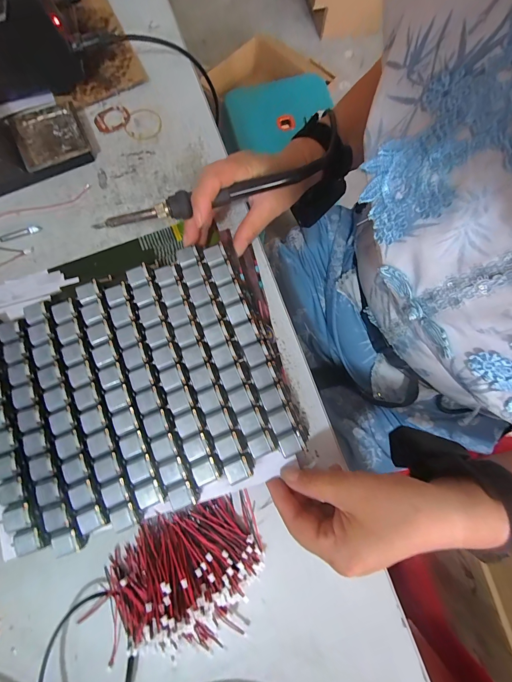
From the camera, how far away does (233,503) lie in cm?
27.0

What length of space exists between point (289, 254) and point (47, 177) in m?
0.297

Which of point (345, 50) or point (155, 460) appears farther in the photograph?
point (345, 50)

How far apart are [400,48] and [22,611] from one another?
481mm

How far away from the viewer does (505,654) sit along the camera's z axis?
14.85 inches

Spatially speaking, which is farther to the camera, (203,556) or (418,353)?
(418,353)

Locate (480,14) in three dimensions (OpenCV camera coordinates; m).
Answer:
(0.112, -0.164, 0.153)

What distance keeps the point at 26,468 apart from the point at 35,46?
1.371ft

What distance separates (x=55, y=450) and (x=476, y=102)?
0.360m

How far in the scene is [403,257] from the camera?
197 mm

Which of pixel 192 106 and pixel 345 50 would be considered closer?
pixel 192 106

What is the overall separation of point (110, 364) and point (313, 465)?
0.198 meters

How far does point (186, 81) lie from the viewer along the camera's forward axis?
36.7cm

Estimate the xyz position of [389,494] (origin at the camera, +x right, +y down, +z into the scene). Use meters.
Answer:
(0.087, 0.101, 0.204)

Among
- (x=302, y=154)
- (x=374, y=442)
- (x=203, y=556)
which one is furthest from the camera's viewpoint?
(x=374, y=442)

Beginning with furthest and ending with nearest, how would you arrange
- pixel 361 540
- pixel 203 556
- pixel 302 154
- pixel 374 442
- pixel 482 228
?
1. pixel 374 442
2. pixel 302 154
3. pixel 203 556
4. pixel 361 540
5. pixel 482 228

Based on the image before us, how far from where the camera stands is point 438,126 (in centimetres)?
17.8

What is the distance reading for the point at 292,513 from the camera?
23.1 centimetres

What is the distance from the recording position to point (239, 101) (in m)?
0.730

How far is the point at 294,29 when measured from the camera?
1.221 m

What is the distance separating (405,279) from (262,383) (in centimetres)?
13.4

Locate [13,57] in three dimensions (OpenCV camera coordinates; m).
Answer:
(-0.256, -0.298, 0.319)

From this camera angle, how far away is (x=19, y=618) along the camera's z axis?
9.85 inches
